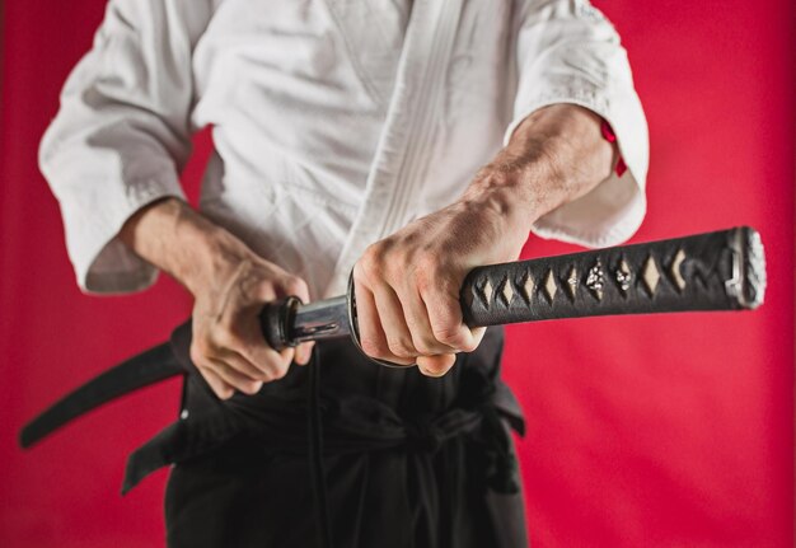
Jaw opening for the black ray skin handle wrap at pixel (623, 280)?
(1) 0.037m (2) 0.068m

1

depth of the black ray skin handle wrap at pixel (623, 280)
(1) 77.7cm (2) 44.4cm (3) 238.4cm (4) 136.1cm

1

